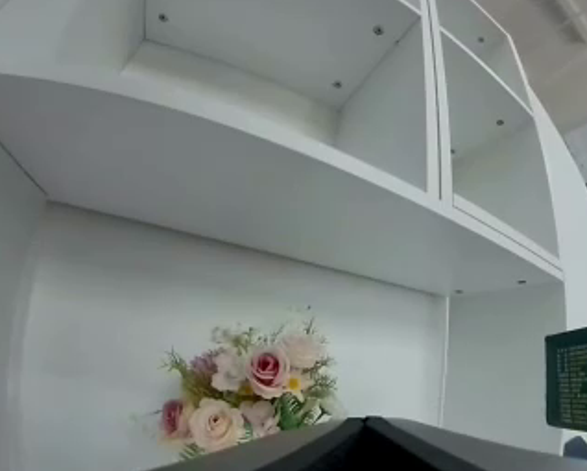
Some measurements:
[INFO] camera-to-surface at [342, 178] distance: 20 cm
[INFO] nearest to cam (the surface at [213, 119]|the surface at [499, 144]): the surface at [213, 119]
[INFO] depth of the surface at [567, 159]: 121 cm
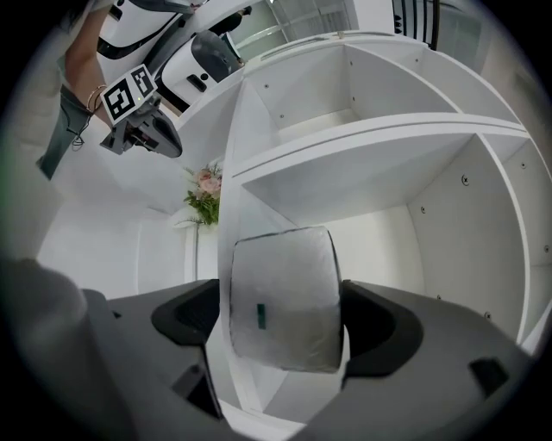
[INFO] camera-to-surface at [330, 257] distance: 7 cm
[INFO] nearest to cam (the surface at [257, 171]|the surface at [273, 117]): the surface at [257, 171]
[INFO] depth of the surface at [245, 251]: 9 cm
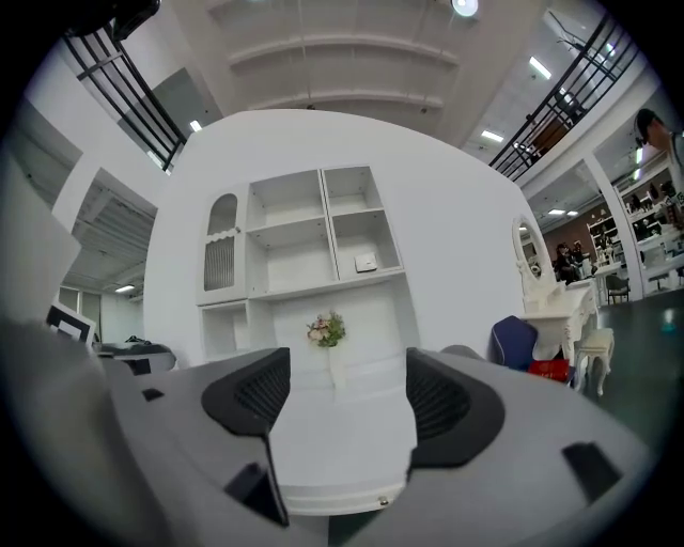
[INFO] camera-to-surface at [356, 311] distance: 86 cm
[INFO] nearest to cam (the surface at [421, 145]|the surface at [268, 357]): the surface at [268, 357]
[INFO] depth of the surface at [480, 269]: 96 cm
